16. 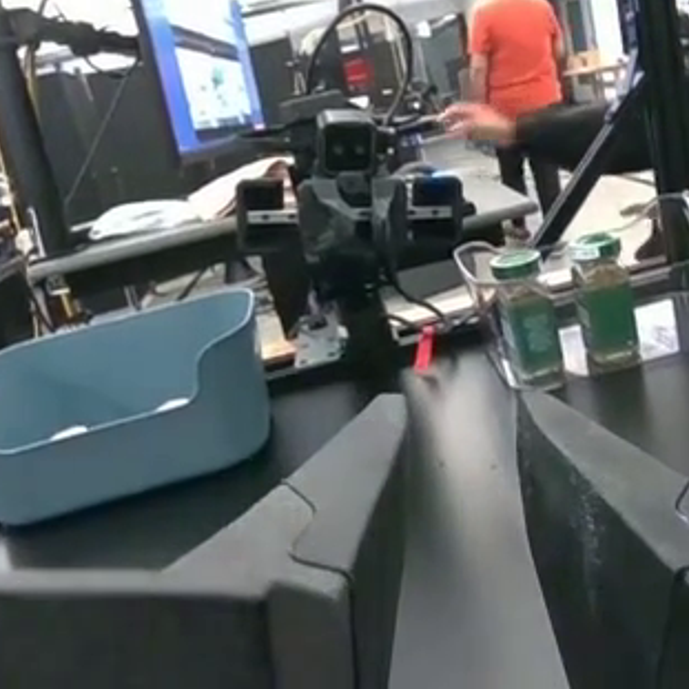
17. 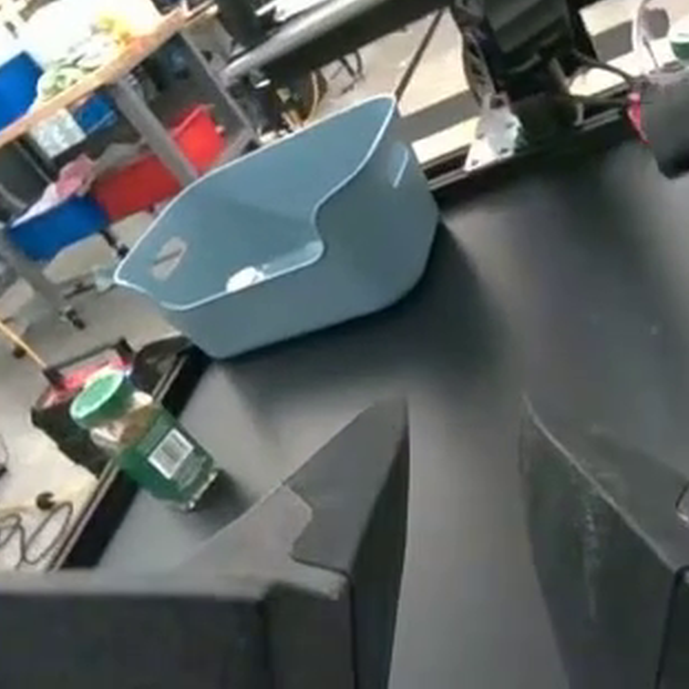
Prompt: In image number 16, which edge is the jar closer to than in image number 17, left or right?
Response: Right.

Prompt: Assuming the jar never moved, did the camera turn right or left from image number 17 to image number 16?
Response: Left.

